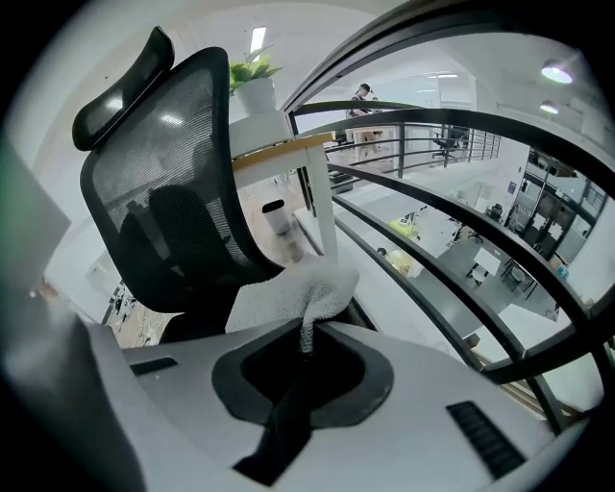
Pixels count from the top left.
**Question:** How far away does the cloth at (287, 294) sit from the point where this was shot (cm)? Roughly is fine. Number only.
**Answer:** 13

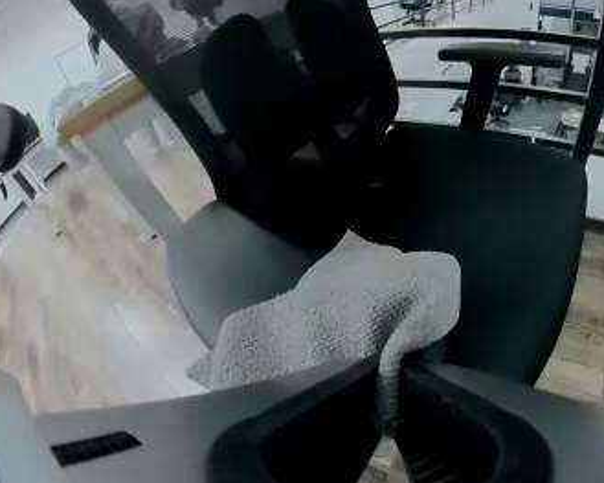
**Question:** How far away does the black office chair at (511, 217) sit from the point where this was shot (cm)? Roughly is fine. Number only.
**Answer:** 34

